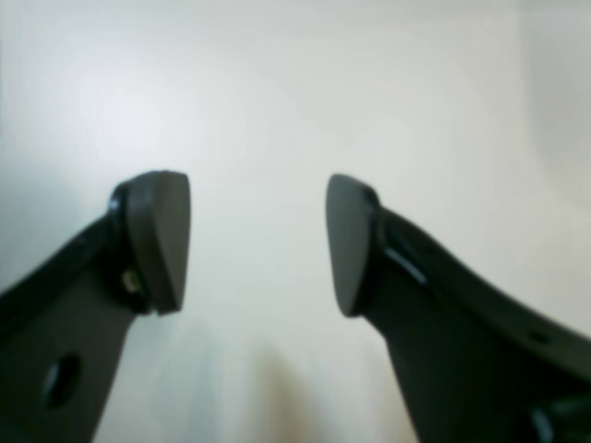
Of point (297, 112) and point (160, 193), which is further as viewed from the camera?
point (297, 112)

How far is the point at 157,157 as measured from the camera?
0.642 ft

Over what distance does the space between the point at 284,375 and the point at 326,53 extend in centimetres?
20.9

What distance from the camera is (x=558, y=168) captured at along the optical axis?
0.24 m

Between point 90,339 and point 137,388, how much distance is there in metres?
0.11

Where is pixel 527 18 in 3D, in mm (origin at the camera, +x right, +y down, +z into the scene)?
(179, -158, 282)

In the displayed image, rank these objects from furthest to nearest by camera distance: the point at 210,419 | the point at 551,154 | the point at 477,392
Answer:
the point at 551,154 → the point at 210,419 → the point at 477,392

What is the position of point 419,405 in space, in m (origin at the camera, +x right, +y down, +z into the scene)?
(0.026, 0.040, 0.076)

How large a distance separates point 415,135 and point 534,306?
0.12 m

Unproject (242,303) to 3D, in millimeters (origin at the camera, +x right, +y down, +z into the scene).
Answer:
(-29, 44, 182)

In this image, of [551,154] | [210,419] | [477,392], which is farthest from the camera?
[551,154]

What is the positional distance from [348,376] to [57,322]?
15.6 centimetres

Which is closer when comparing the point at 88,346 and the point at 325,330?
the point at 88,346

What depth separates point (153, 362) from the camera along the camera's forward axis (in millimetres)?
165

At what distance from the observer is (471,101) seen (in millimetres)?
249

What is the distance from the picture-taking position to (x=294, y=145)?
215 millimetres

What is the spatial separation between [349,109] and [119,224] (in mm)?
188

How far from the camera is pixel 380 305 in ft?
0.29

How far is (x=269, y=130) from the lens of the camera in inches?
8.45

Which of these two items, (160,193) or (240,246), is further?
(240,246)

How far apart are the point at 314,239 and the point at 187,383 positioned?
4.06 inches

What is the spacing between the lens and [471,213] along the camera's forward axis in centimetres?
22.3

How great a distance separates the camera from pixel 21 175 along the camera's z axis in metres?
0.18
